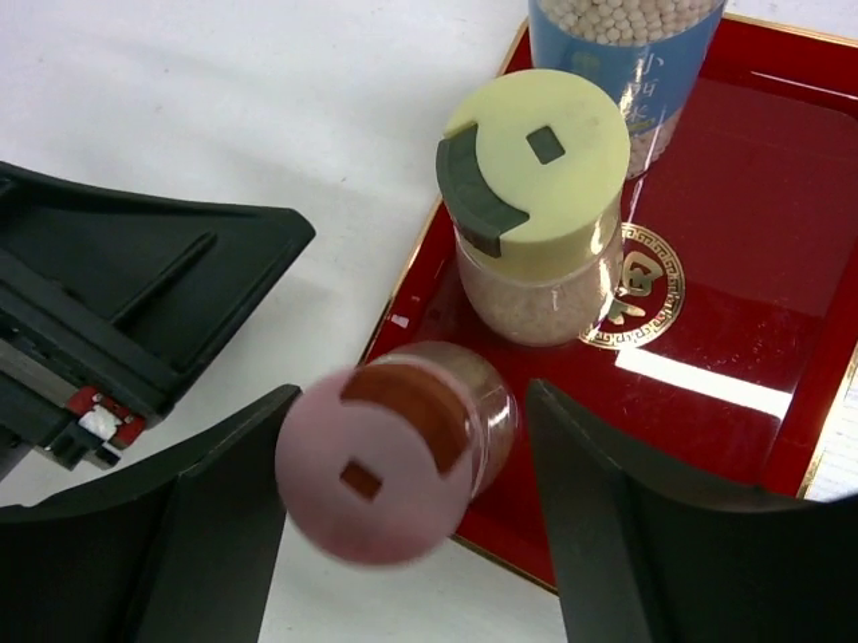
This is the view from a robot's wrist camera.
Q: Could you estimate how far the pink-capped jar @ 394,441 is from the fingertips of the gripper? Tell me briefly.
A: roughly 2.0 in
